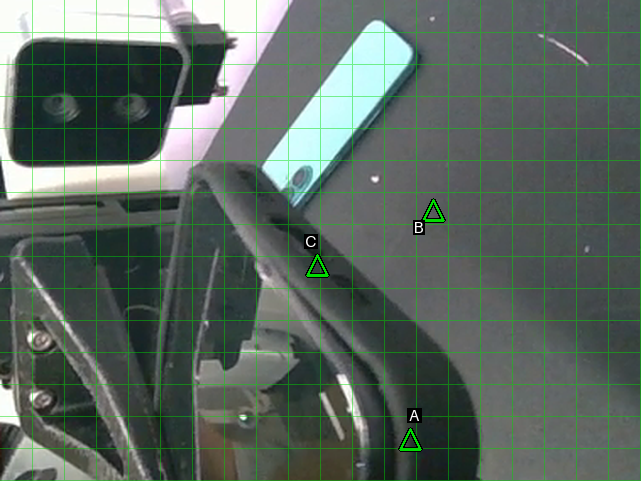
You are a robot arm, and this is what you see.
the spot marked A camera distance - 0.07 m.
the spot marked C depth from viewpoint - 0.09 m.
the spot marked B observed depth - 0.39 m.
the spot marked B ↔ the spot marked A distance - 0.33 m.
